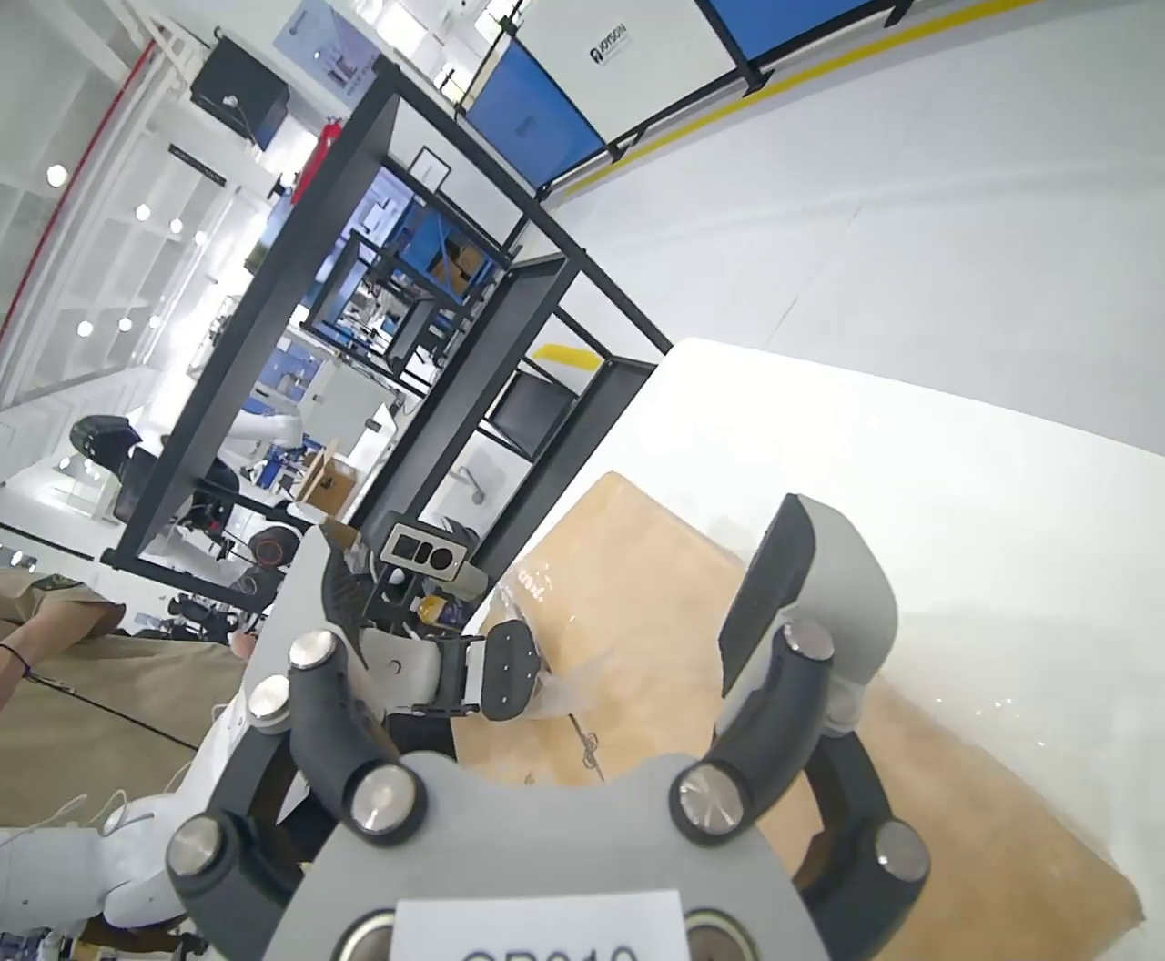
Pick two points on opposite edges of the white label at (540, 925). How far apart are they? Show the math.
Real span ≈ 3.3 cm
Endpoints: (394, 925), (683, 925)
Span in the image = 683 - 394 = 289 px
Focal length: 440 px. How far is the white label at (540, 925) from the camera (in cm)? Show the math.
Distance = focal length * real span / span in the image = 440 * 3.3 / 289 = 5.0 cm
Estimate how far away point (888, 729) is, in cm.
14.9
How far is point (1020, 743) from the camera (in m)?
0.22
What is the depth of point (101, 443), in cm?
124.7
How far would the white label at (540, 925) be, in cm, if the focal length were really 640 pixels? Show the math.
Distance = focal length * real span / span in the image = 640 * 3.3 / 289 = 7.3 cm
